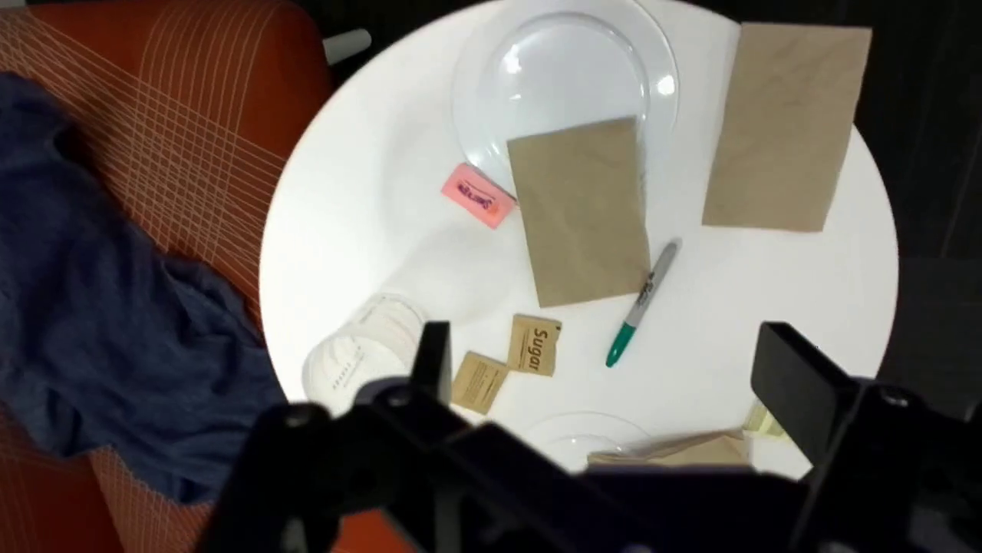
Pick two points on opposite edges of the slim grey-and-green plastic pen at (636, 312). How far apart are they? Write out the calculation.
Physical span ≈ 13.6 cm
Endpoints: (608, 366), (675, 242)
Apparent span = sqrt((675 - 608)^2 + (366 - 242)^2) = 141 px
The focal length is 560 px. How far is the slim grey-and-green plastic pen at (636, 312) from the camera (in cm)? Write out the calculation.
Depth = focal length * physical span / apparent span = 560 * 13.6 / 141 = 54.0 cm
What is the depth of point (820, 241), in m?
0.498
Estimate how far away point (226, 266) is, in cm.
83.6
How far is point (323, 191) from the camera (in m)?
0.513
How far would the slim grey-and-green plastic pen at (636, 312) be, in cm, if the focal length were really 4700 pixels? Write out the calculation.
Depth = focal length * physical span / apparent span = 4700 * 13.6 / 141 = 453.3 cm
